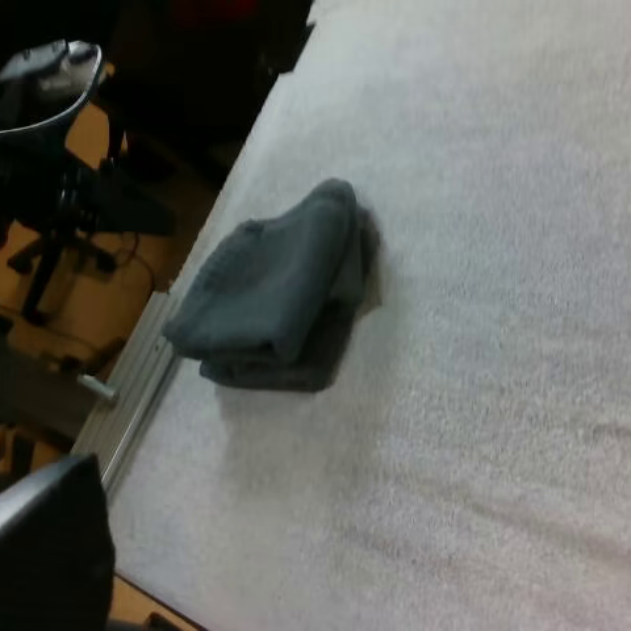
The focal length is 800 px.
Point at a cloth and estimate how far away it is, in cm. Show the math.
Pixel: (266, 314)
Endpoints: (228, 386), (349, 185)
Span in the image = √((349 - 228)² + (386 - 185)²) = 235 px
Physical span ≈ 20.2 cm
Distance = focal length × physical span / span in the image = 800 × 20.2 / 235 = 68.8 cm
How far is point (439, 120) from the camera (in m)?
0.709
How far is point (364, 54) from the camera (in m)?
0.832
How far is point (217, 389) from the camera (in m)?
0.731
